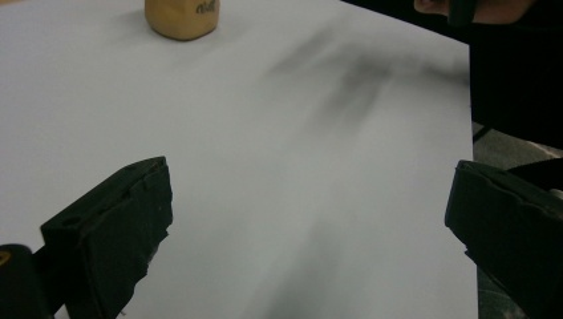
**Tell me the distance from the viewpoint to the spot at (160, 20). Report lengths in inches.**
12.0 inches

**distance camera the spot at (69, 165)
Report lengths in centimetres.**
18.5 centimetres

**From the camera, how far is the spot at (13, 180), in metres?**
0.172 metres

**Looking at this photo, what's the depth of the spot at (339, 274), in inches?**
6.5 inches

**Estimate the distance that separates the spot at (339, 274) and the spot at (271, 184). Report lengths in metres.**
0.073 metres

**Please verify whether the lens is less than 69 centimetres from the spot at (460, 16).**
Yes

